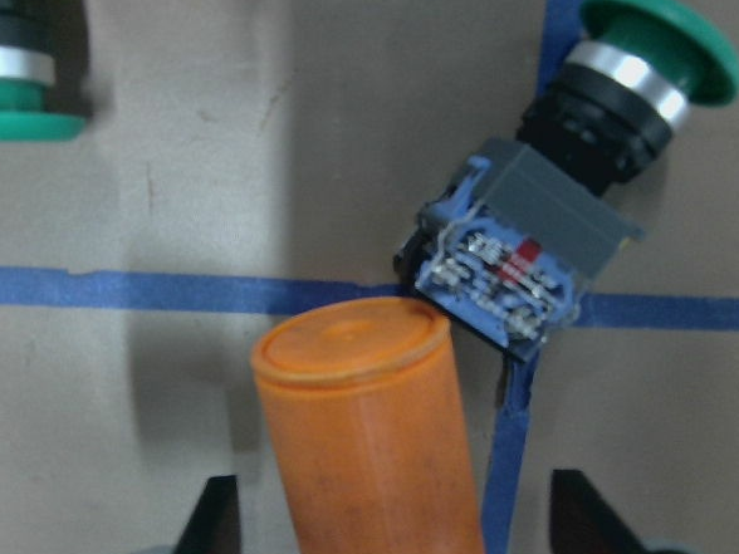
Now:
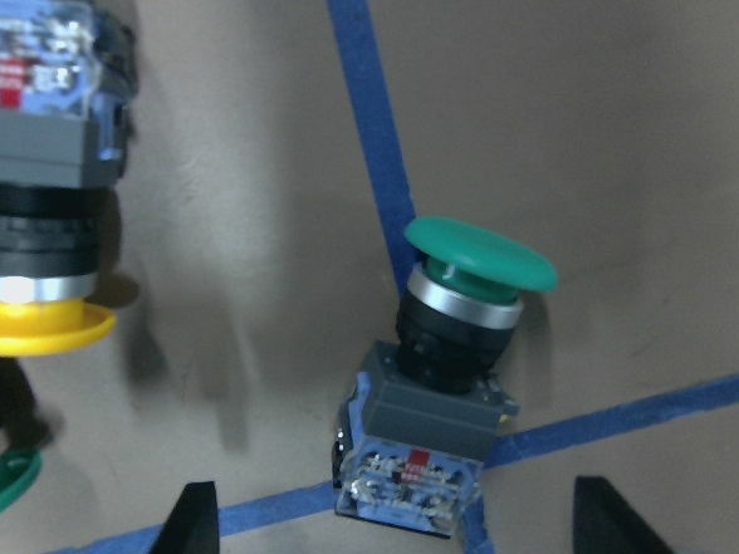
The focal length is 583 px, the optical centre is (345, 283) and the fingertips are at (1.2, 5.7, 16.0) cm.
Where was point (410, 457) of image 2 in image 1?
[521, 247]
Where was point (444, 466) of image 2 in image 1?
[549, 272]
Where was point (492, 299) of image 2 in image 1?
[675, 80]
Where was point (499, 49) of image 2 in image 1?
out of view
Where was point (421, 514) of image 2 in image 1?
[504, 324]
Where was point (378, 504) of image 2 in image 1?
[463, 296]
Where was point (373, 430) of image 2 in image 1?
[496, 198]
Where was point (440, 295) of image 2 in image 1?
[621, 61]
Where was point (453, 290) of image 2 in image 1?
[635, 61]
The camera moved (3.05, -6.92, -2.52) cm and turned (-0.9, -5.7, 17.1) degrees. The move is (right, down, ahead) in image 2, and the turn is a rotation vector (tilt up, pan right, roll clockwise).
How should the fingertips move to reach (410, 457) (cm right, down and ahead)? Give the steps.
In image 1: (521, 247)
Lens distortion: small
Without the rotation = (521, 247) rotated by (0.9, 5.7, -17.1) degrees = (565, 176)
Shift in y = 176 − 457 = -281 px
Pixels from centre = 176 − 283 = -107 px
Depth = (focal length × move down − pixels from centre × move ahead) ÷ shift = (583 × (-6.92) − (-107) × (-2.52)) ÷ (-281) = (-4034.36 − 269.64) ÷ (-281) = -4304 ÷ (-281) = 15.3 cm
Right of the camera = (x − centre x) × depth ÷ focal length = (410 − 345) × 15.3 ÷ 583 = 1.7 cm
Down from the camera = (y − centre y) × depth ÷ focal length = (457 − 283) × 15.3 ÷ 583 = 4.6 cm
Offset = (right, down, depth) − fingertips = (1.7, 4.6, 15.3) − (1.2, 5.7, 16.0) = (0.5, -1.1, -0.7) cm
Is that point where the fingertips would close? maybe
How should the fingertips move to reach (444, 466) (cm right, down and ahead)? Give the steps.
In image 1: (549, 272)
Lens distortion: small
Without the rotation = (549, 272) rotated by (0.9, 5.7, -17.1) degrees = (602, 192)
Shift in y = 192 − 466 = -274 px
Pixels from centre = 192 − 283 = -91 px
Depth = (focal length × move down − pixels from centre × move ahead) ÷ shift = (583 × (-6.92) − (-91) × (-2.52)) ÷ (-274) = (-4034.36 − 229.32) ÷ (-274) = -4263.68 ÷ (-274) = 15.6 cm
Right of the camera = (x − centre x) × depth ÷ focal length = (444 − 345) × 15.6 ÷ 583 = 2.6 cm
Down from the camera = (y − centre y) × depth ÷ focal length = (466 − 283) × 15.6 ÷ 583 = 4.9 cm
Offset = (right, down, depth) − fingertips = (2.6, 4.9, 15.6) − (1.2, 5.7, 16.0) = (1.4, -0.8, -0.4) cm
Is that point where the fingertips would close? yes
